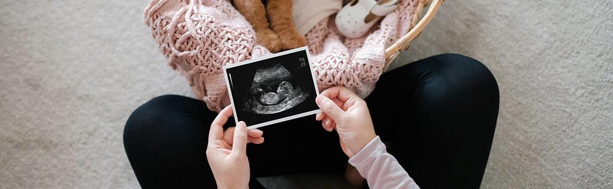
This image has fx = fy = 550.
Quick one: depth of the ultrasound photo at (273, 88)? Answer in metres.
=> 0.691 m
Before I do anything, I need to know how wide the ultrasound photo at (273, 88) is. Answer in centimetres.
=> 10.8 cm
